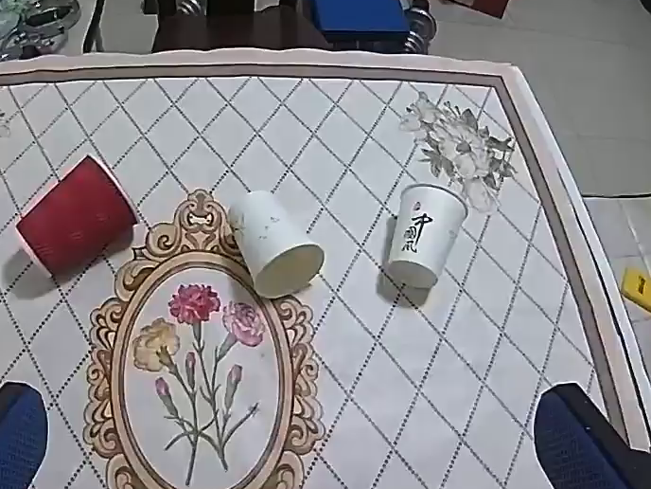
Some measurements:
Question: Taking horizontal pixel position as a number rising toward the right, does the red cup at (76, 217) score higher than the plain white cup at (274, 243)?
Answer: No.

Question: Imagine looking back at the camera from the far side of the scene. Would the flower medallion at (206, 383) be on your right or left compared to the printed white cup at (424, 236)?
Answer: Right.

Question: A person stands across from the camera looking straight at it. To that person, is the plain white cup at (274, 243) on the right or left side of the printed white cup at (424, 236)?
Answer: Right.

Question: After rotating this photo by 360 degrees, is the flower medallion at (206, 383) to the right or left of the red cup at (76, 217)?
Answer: Right.

